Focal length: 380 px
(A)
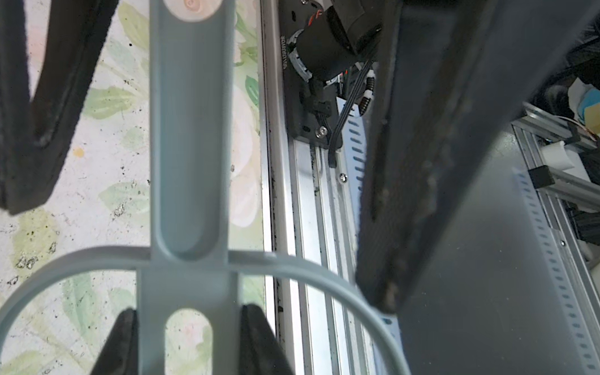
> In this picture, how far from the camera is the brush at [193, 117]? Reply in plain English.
The brush at [193, 117] is at a depth of 82 mm.
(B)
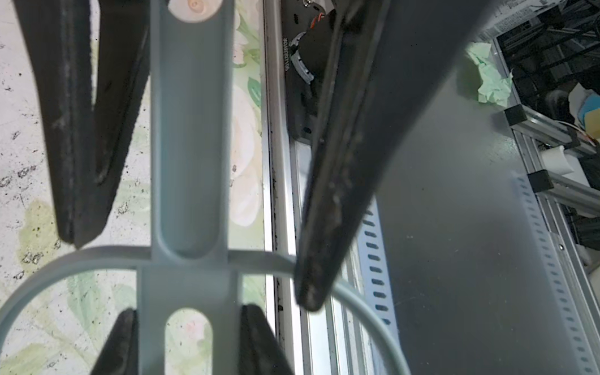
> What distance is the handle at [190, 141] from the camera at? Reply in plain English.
The handle at [190, 141] lies at roughly 85 mm from the camera.
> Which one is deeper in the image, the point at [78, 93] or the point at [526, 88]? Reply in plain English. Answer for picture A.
Comparing the point at [78, 93] and the point at [526, 88], the more distant object is the point at [78, 93].
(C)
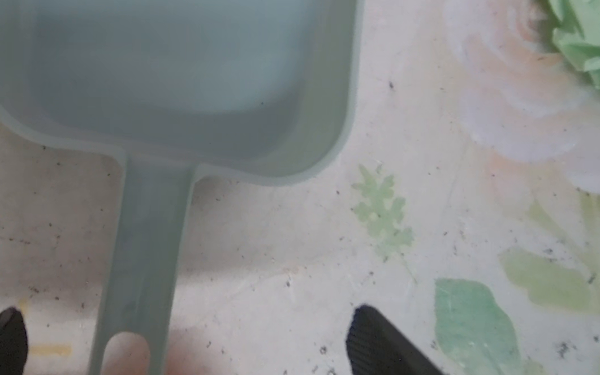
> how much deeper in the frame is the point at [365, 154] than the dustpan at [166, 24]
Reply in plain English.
The camera's distance to the point at [365, 154] is greater than its distance to the dustpan at [166, 24] by 37 mm.
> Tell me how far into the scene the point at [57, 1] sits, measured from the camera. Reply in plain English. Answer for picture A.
The range from the camera to the point at [57, 1] is 85 mm.
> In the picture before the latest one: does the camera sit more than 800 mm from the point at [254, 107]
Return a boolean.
false
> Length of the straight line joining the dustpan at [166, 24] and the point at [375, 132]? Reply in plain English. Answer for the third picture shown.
The point at [375, 132] lies at a distance from the dustpan at [166, 24] of about 91 mm.
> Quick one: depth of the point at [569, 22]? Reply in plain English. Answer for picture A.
By my estimate, the point at [569, 22] is 58 mm from the camera.
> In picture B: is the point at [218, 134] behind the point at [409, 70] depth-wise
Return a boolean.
true
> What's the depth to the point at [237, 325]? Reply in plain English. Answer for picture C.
Seen from the camera, the point at [237, 325] lies at a depth of 148 mm.
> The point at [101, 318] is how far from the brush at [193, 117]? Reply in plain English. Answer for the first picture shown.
The brush at [193, 117] and the point at [101, 318] are 215 mm apart.
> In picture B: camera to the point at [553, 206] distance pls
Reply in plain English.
The z-distance from the camera to the point at [553, 206] is 760 mm.
